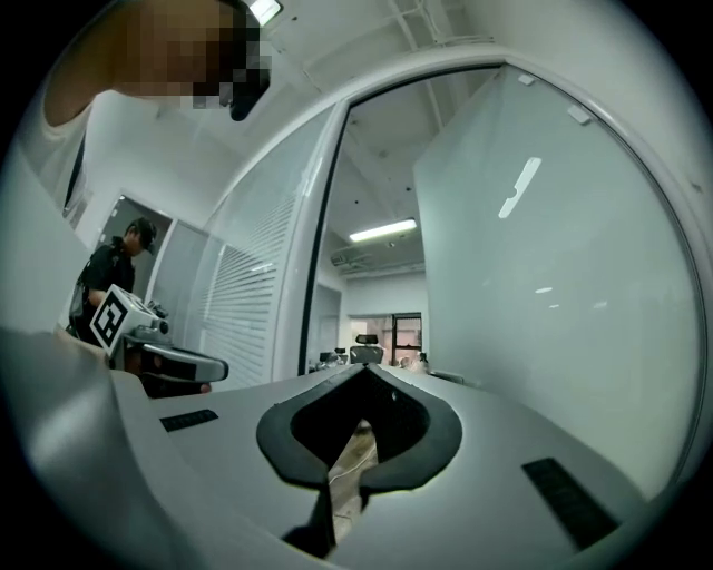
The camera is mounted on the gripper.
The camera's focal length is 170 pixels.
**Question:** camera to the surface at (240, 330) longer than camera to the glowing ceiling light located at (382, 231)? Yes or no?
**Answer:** no

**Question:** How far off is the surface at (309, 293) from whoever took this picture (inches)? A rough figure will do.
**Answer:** 16

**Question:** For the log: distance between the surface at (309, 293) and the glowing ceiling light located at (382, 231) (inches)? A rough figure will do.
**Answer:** 94

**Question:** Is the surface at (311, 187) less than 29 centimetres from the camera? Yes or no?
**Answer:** no

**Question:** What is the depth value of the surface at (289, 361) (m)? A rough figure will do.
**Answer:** 0.33

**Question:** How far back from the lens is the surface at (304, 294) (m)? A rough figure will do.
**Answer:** 0.39

